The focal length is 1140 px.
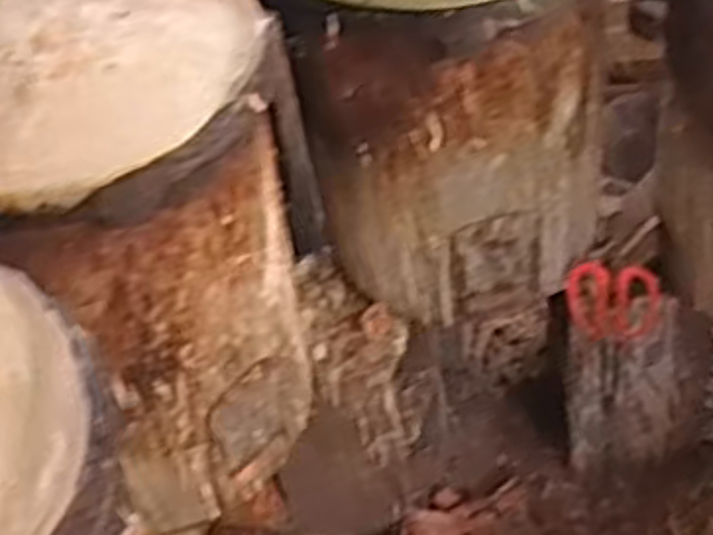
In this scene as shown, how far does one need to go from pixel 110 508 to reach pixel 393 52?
545 mm

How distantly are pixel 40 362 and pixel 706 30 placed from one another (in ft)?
2.283

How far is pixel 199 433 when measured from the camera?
115.7 cm

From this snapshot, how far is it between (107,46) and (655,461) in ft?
3.236

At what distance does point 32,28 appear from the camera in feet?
3.471

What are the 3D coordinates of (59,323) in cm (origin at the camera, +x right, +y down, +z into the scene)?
(-19.8, 3.6, 78.9)

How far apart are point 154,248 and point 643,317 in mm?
683

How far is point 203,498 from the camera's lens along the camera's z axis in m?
1.224

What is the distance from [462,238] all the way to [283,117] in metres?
0.370

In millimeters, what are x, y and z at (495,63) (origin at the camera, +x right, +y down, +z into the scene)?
(141, -205, 1122)

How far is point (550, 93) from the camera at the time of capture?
118.4 centimetres

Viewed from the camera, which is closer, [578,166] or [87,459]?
[87,459]

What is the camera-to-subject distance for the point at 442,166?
47.99 inches

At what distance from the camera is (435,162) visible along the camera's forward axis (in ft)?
3.993

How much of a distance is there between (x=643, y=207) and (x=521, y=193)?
20.0 cm

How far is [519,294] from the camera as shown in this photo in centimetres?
137.0

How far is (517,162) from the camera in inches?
48.49

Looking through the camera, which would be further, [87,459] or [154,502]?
[154,502]

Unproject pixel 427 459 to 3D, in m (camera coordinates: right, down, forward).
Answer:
(0.105, 0.273, 1.671)

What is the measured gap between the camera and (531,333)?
181.0 centimetres
